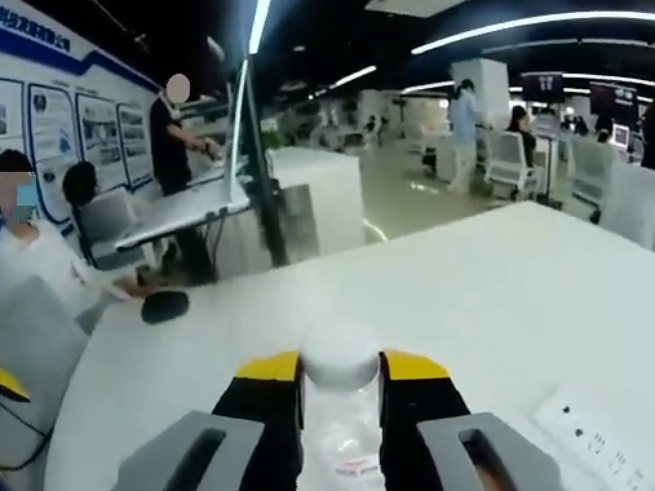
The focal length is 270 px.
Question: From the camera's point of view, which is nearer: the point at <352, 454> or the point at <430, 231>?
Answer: The point at <352, 454>.

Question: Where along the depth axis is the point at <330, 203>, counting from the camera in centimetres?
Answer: Around 198.9 cm.

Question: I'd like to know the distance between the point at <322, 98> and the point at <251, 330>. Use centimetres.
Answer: Around 501.7 cm.

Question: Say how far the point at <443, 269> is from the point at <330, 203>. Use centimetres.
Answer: Around 158.5 cm.

